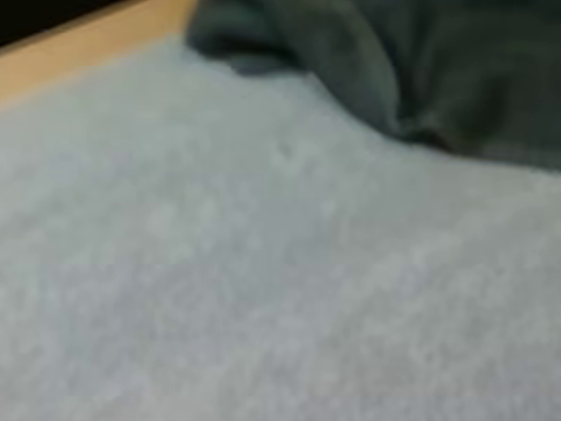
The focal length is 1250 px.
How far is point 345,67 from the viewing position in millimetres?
682

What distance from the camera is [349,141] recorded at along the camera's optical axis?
2.128 feet

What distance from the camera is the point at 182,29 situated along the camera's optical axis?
755 millimetres

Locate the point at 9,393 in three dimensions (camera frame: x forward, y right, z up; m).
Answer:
(0.543, -0.110, -0.074)

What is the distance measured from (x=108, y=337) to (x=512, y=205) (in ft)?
0.643

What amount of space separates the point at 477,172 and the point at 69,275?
200mm

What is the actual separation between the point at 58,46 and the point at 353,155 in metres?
0.214

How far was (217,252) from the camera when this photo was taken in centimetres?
59.4

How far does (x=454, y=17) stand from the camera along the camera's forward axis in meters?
0.715

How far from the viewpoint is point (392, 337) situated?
1.769 feet

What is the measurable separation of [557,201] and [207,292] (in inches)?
6.75

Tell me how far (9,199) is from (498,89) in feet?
0.843

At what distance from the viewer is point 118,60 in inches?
28.69

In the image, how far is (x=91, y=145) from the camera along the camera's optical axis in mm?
669

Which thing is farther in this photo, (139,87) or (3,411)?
(139,87)

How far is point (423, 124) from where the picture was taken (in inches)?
25.42

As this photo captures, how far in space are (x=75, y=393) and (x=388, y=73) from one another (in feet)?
0.806

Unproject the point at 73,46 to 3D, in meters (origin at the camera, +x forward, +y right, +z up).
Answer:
(0.754, -0.121, 0.097)

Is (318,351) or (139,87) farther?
(139,87)

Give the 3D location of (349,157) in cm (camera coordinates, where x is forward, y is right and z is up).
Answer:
(63.8, 3.5, 2.7)

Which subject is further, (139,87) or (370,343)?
(139,87)
